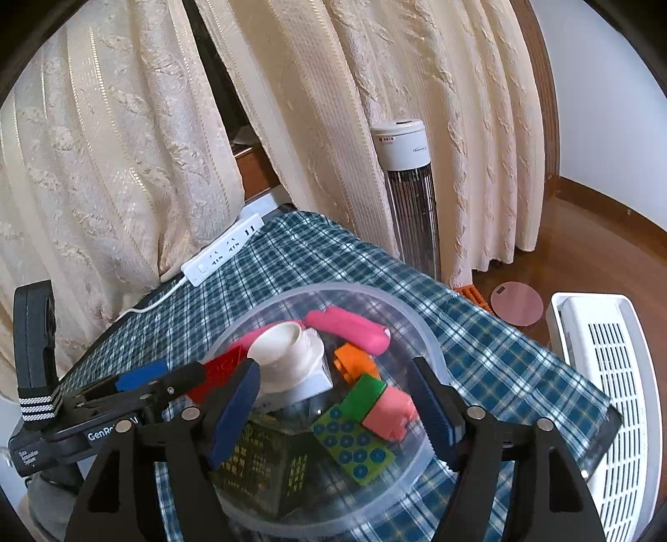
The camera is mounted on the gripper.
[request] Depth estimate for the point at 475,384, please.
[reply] About 0.166 metres.
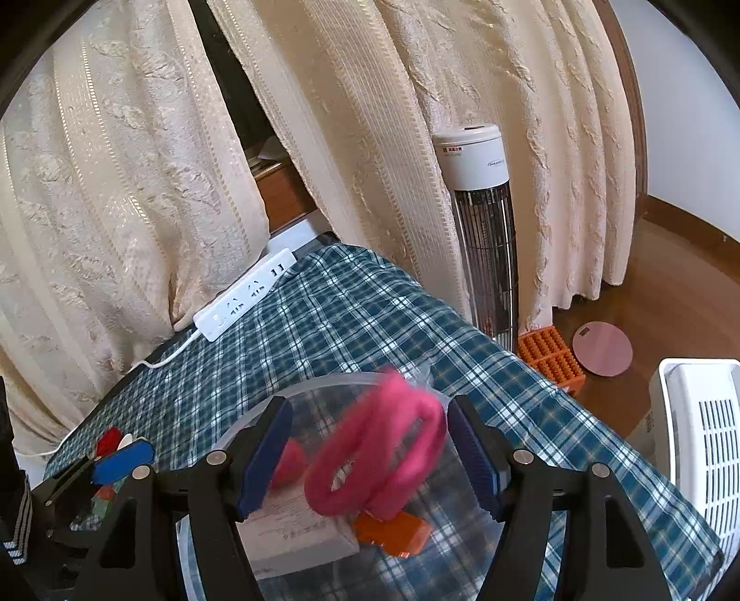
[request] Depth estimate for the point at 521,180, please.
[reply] About 0.549 metres.
